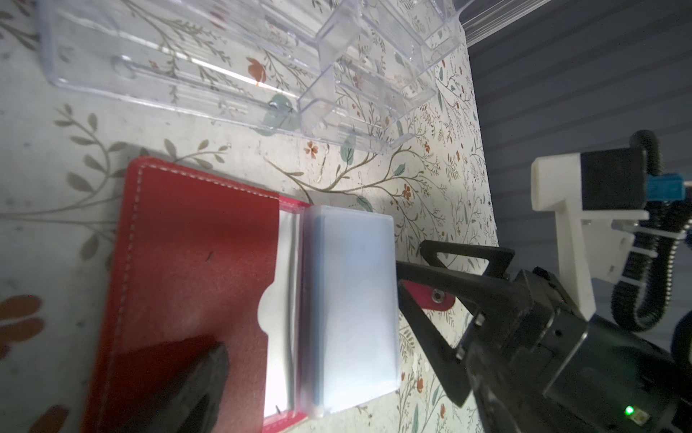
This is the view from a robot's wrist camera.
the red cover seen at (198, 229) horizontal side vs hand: left
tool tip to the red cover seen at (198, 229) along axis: 21mm
